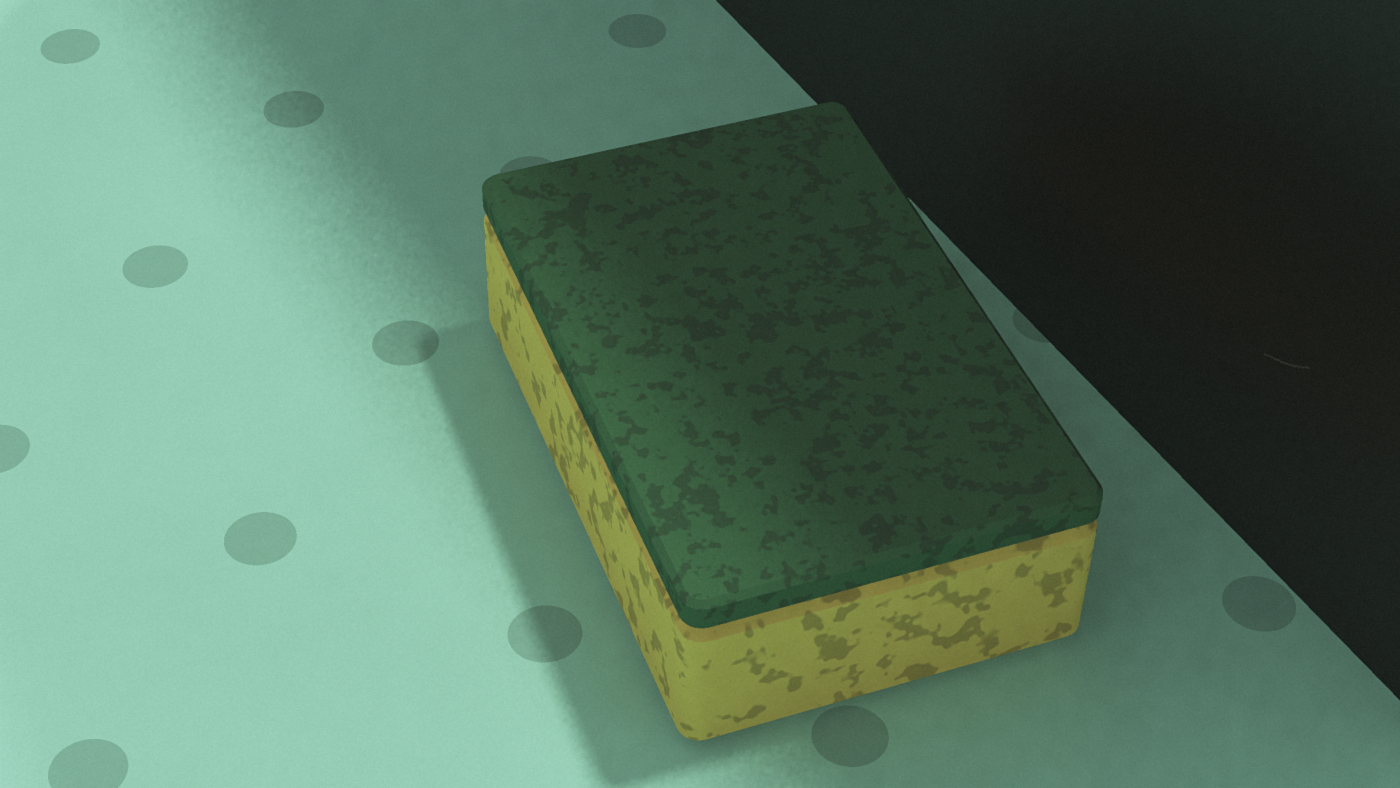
**Question:** Of the spot at 1327,411 and the spot at 820,69, which sits deeper in the scene?
**Answer:** The spot at 820,69 sits farther back.

**Question:** At what distance from the camera does the spot at 1355,653 appear?
**Answer:** It's about 383 mm away.

**Question:** How far does the camera sit from the sponge at 783,417?
**Answer:** 373 mm.

**Question:** I'm wondering how far the sponge at 783,417 is from the spot at 794,515.
**Answer:** Roughly 20 mm.

**Question:** The spot at 794,515 — depth?
**Answer:** Maybe 358 mm.

**Question:** What is the true 3D distance from the spot at 990,82 to the spot at 1150,92?
**Answer:** About 46 mm.

